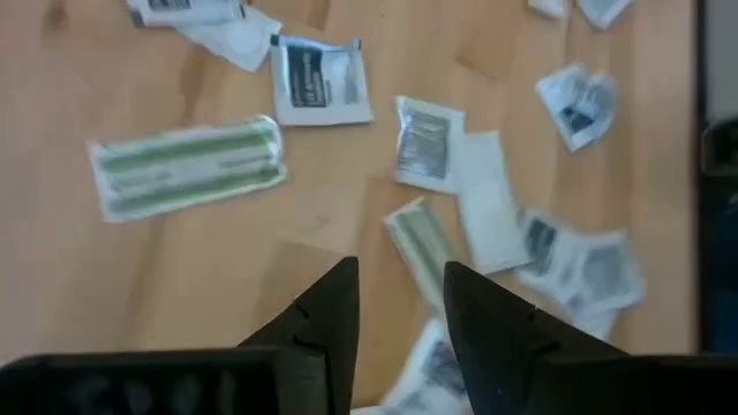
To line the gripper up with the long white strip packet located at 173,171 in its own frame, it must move 1 centimetre up.
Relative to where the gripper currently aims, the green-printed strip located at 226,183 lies 9 centimetres to the left and 0 centimetres up.
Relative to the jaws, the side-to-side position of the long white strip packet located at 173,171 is 11 centimetres to the left.
